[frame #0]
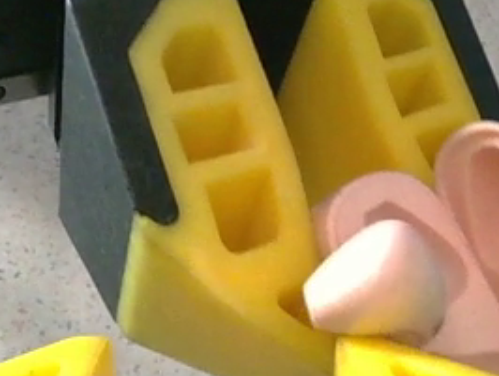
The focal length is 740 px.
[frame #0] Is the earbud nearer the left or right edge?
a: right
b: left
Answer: a
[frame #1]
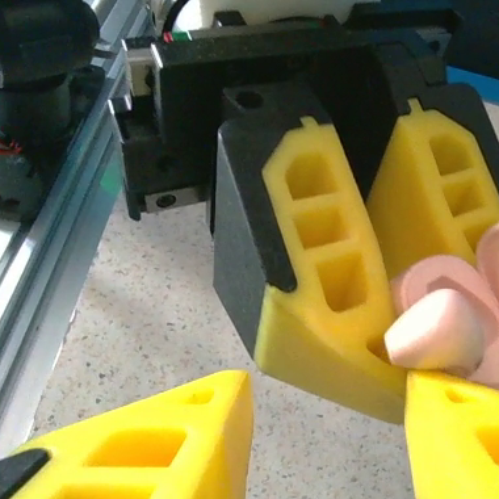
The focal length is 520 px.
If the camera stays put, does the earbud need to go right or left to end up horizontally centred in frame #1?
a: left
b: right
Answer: a
